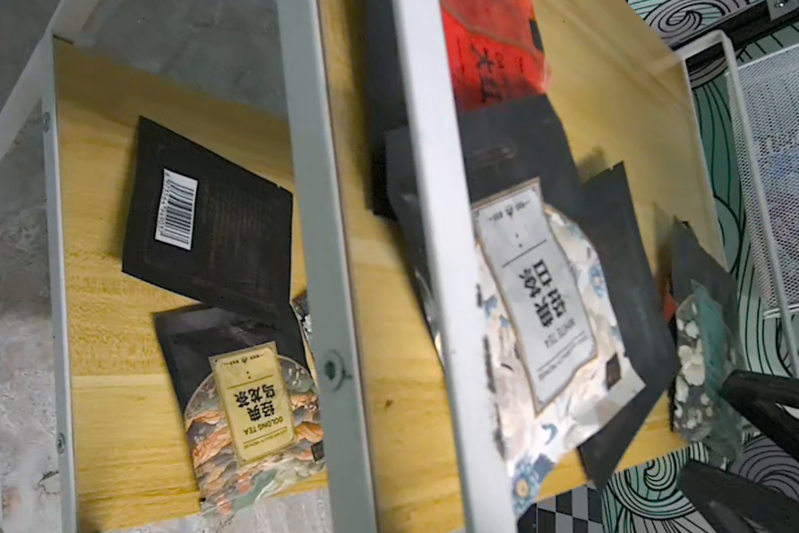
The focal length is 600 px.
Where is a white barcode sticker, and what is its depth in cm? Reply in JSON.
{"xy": [173, 228], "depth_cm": 27.9}
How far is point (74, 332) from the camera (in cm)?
24.4
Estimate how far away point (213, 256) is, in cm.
29.0
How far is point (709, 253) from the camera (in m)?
0.321
